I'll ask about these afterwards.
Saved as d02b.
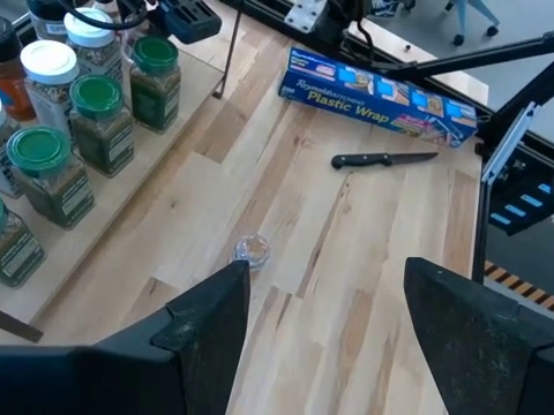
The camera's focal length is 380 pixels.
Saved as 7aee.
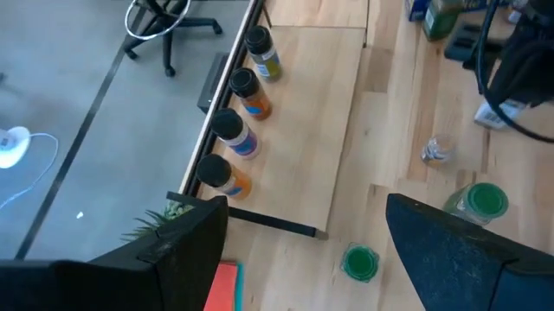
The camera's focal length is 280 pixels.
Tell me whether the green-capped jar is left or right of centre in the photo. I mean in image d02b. left
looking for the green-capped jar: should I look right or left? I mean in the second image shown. right
